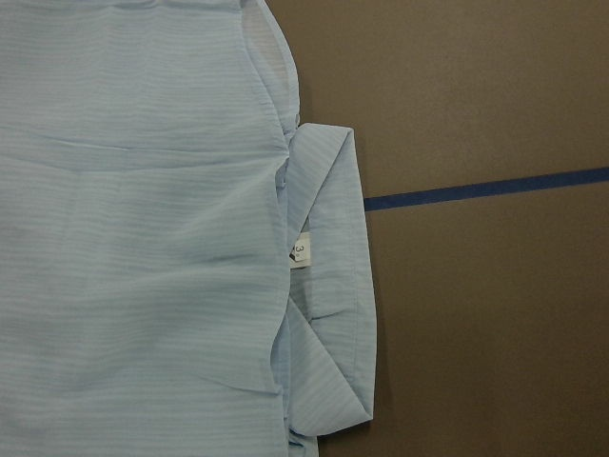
Has the shirt at (144, 239) got more than 20 centimetres of space between it and the camera? Answer in JSON. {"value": true}
i need the depth for point (402, 214)
I need it in cm. Round it. Answer in JSON. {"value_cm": 31}
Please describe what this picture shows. A light blue, finely striped shirt lies on a brown surface marked with a dark blue stripe, with its collar towards the right and a small white label visible inside.
How far away from the viewer does point (347, 416) sit in cm? Round it. Answer in JSON. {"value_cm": 27}
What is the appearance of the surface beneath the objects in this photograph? Plain brown with a dark blue stripe
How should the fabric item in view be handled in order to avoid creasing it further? Grasp it gently and smooth it flat
